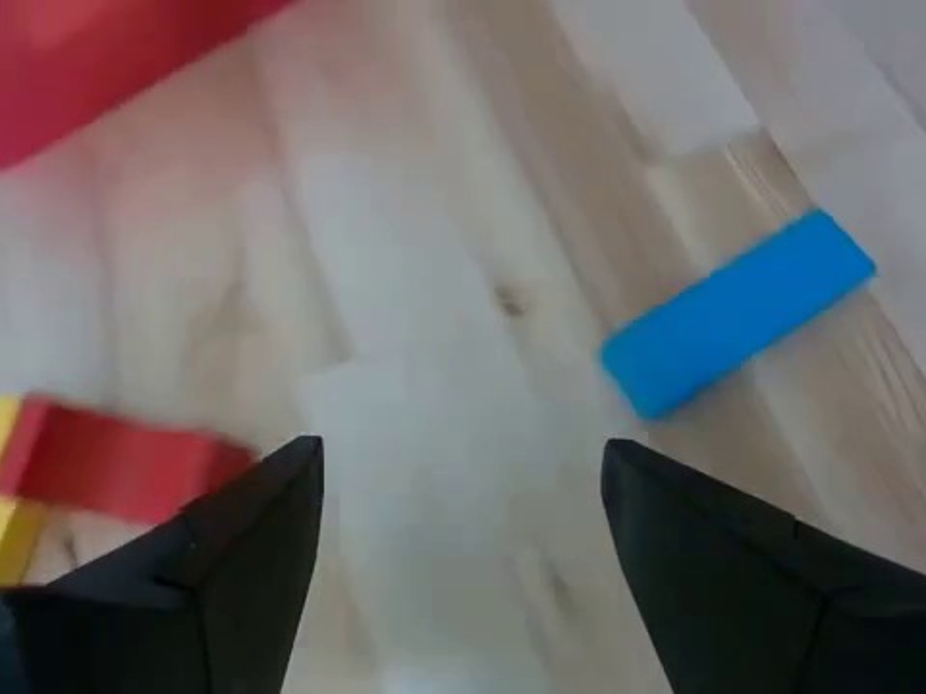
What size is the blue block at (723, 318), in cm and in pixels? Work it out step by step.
Real span ≈ 7.7 cm
Edges: (620, 387), (847, 237)
Span in pixels = √((847 − 620)² + (387 − 237)²) = 272 px
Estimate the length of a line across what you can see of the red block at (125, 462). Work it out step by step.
Real span ≈ 2.7 cm
Edges: (114, 514), (134, 422)
Span in pixels = √((134 − 114)² + (514 − 422)²) = 94 px
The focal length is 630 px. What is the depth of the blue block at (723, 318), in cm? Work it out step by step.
Distance from the camera = focal length × real span / span in pixels = 630 × 7.7 / 272 = 17.8 cm
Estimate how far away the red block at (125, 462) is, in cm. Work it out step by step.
Distance from the camera = focal length × real span / span in pixels = 630 × 2.7 / 94 = 18.1 cm
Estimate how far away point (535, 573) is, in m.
0.17
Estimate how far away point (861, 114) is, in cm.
20.0
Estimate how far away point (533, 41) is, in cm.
22.4
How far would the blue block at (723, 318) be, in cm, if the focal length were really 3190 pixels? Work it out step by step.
Distance from the camera = focal length × real span / span in pixels = 3190 × 7.7 / 272 = 90.3 cm
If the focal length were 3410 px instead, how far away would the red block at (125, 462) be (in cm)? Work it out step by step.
Distance from the camera = focal length × real span / span in pixels = 3410 × 2.7 / 94 = 97.9 cm
